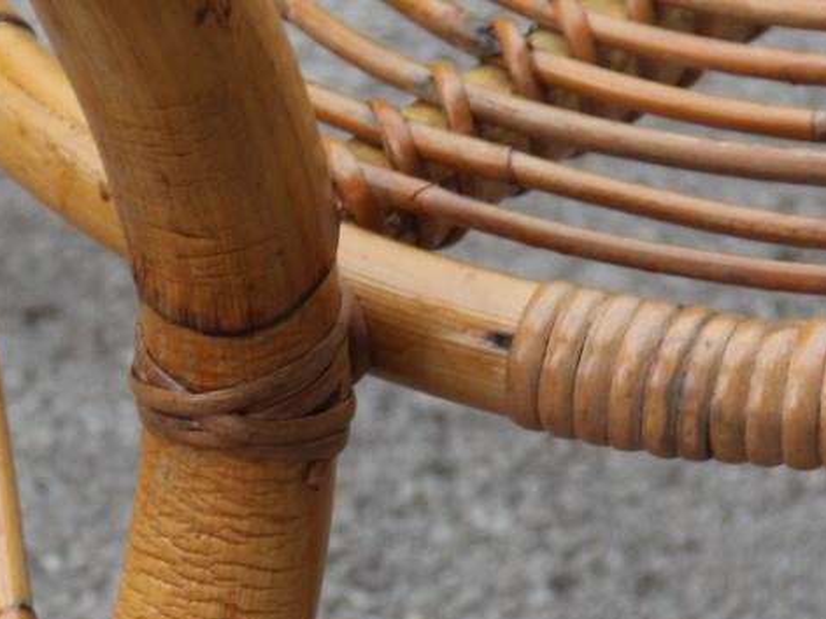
longest dimension the woven rattan binding @ <260, 402>
A rough figure will do.
Approx. 0.04 m.
